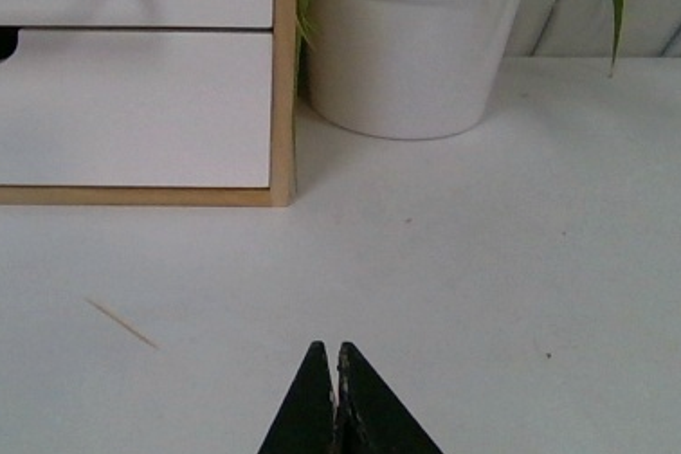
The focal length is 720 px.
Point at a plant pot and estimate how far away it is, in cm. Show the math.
Location: (408, 42)
Endpoints: (312, 46), (503, 50)
Size in pixels = √((503 - 312)² + (50 - 46)²) = 191 px
Actual size ≈ 13.7 cm
Distance from the camera = focal length · actual size / size in pixels = 720 · 13.7 / 191 = 51.6 cm
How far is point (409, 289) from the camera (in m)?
0.390
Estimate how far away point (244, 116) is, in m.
0.420
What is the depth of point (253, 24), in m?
0.388
